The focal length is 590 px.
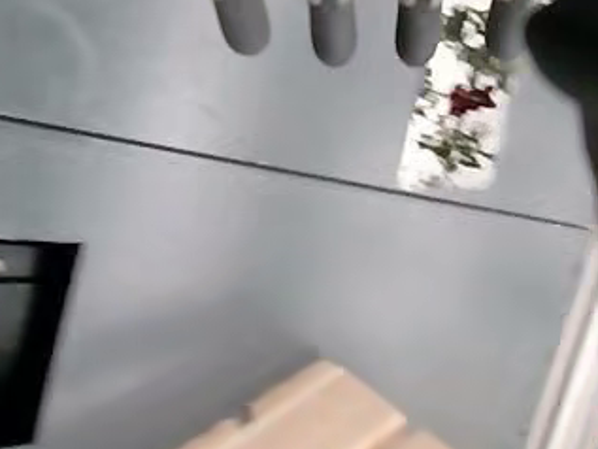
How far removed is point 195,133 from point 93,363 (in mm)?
127

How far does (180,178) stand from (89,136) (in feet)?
0.160

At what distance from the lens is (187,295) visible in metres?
0.343

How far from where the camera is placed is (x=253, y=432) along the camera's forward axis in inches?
14.46

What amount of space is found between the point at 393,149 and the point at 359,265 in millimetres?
86

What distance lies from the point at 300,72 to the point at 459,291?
26.7 cm

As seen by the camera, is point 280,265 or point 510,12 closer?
point 510,12

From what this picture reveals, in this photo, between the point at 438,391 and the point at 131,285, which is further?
the point at 438,391

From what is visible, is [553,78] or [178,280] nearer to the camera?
[553,78]

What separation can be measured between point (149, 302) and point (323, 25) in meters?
0.206

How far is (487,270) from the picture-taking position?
0.541 m

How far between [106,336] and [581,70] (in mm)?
299

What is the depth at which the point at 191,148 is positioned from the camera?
320 mm

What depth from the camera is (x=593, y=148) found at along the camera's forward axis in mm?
65

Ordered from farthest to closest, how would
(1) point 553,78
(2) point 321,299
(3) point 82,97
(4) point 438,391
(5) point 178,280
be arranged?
(4) point 438,391
(2) point 321,299
(5) point 178,280
(3) point 82,97
(1) point 553,78

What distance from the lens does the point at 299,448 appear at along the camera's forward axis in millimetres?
349

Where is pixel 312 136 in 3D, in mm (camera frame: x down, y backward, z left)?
(-54, -367, -9)

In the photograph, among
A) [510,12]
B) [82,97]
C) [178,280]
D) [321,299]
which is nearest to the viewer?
[510,12]

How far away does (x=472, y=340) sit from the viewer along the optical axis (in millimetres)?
556

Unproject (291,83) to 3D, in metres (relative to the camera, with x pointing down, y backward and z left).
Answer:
(-0.081, -0.347, 0.004)

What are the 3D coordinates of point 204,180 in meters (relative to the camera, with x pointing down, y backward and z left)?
(-0.024, -0.330, 0.049)

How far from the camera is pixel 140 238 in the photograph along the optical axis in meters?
0.317

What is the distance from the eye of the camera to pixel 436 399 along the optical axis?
0.542 meters
